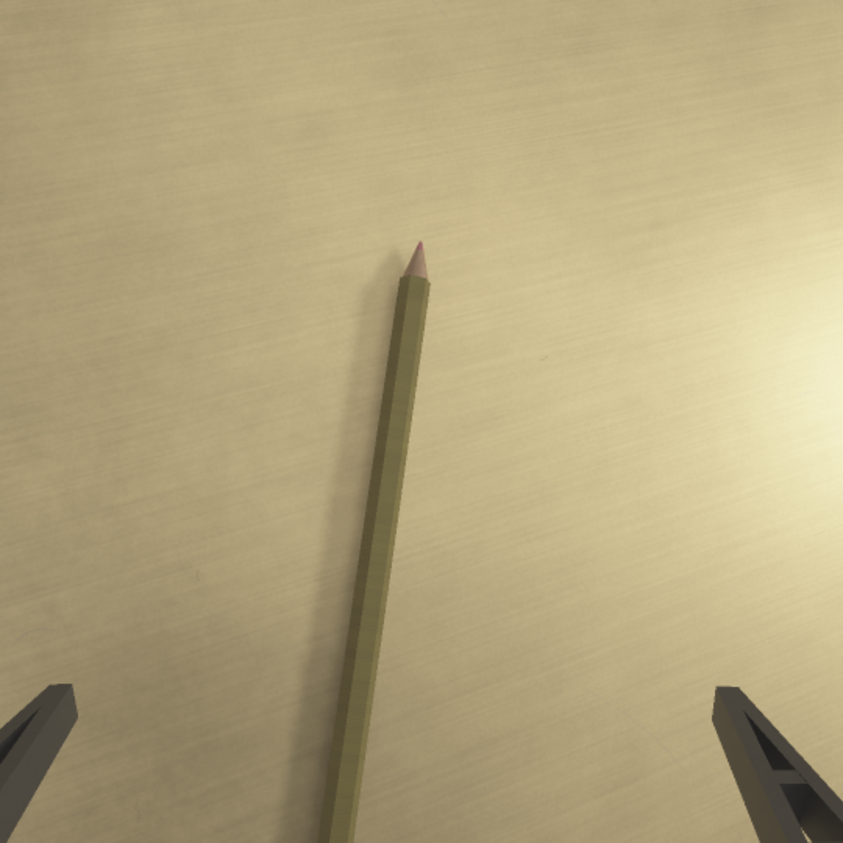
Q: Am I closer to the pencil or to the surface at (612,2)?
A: the pencil
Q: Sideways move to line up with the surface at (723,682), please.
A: 7.5cm to the right
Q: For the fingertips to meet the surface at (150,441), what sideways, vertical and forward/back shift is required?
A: 5.4cm to the left, 2.5cm up and 5.3cm forward
